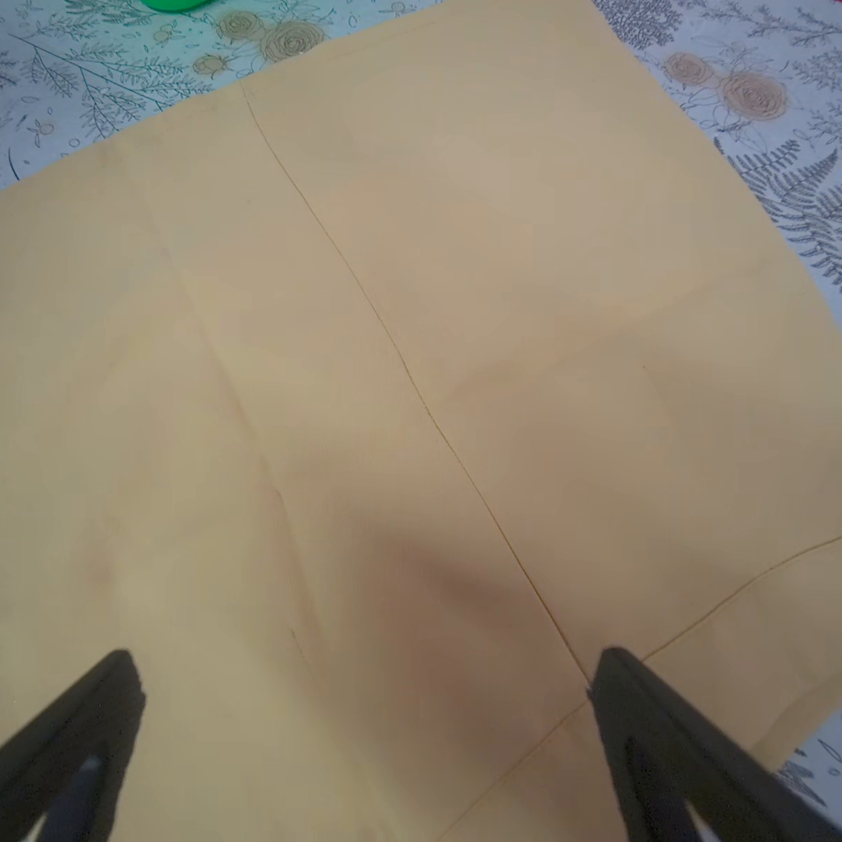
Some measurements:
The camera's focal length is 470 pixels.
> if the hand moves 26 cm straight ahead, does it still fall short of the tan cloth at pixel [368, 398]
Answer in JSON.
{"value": false}
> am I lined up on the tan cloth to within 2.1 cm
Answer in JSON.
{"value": true}
